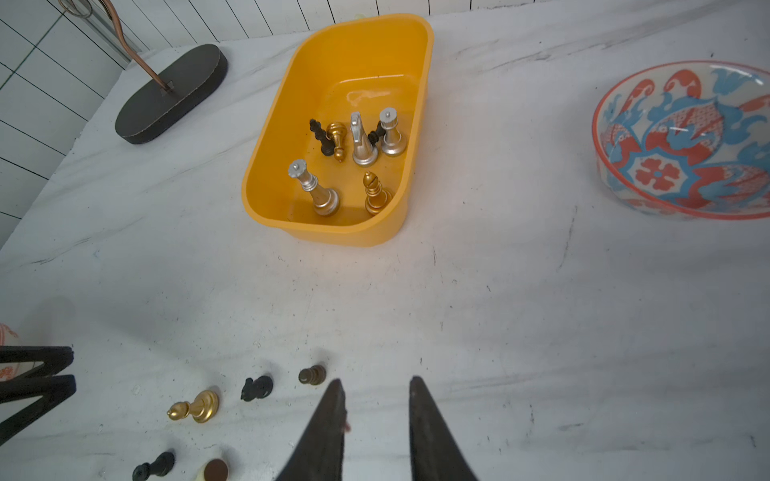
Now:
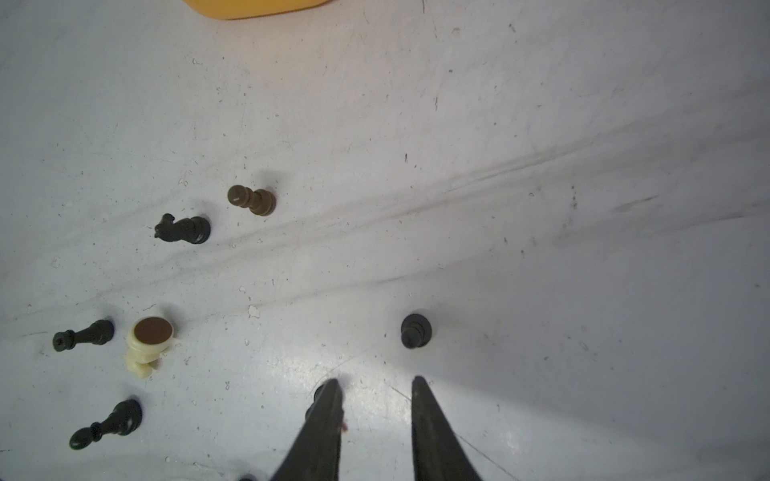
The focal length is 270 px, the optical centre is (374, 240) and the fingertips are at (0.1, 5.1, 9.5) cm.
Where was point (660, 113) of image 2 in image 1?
[580, 364]
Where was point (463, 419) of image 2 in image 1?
out of view
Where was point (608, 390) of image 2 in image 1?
out of view
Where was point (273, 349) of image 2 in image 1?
out of view
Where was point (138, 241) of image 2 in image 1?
[212, 385]
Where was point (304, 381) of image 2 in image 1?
out of view
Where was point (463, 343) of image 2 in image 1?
out of view
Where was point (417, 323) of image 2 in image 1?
out of view
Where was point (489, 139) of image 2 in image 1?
[475, 359]
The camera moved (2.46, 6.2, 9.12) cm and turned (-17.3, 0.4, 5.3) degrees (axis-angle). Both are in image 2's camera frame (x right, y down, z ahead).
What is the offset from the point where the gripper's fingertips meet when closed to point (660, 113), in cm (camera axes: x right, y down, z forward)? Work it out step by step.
Match in image 1: (580, 364)
Lens distortion: small, but non-square pixels can throw off triangulation
Estimated depth: about 12.0 cm
Right of the camera: about 12.8 cm
Down from the camera: about -5.3 cm
From the fingertips = (right, down, depth) - fingertips = (12.8, -5.3, 12.0) - (0.1, 5.1, 9.5) = (12.7, -10.4, 2.5) cm
Between the fingers? no
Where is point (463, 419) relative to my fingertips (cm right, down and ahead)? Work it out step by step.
Match in image 1: out of view, so can't triangulate
Estimated depth: about 13.3 cm
Right of the camera: about 4.4 cm
Down from the camera: about 8.2 cm
From the fingertips = (right, down, depth) - fingertips = (4.4, 8.2, 13.3) - (0.1, 5.1, 9.5) = (4.3, 3.1, 3.8) cm
Between the fingers? no
